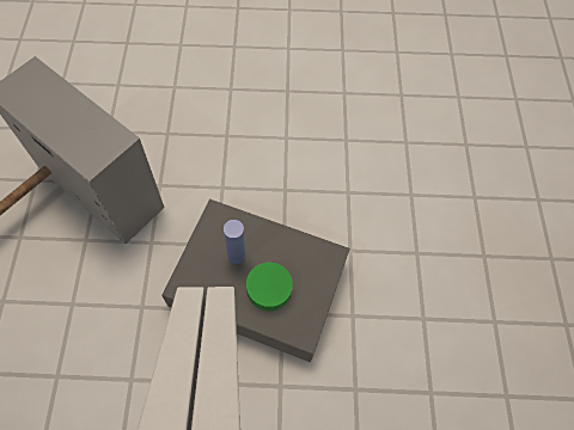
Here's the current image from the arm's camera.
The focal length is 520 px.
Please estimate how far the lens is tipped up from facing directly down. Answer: ~27°
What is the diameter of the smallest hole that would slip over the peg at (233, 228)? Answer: ~1.1 centimetres
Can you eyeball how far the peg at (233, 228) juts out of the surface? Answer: ~3.9 centimetres
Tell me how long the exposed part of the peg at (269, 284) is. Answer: ~0.9 centimetres
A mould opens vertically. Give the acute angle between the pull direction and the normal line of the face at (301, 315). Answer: ~0°
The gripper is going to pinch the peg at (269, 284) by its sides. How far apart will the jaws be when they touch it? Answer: ~2.7 centimetres
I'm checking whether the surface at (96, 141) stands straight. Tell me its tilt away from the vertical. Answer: ~90°
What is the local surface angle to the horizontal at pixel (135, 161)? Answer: ~90°
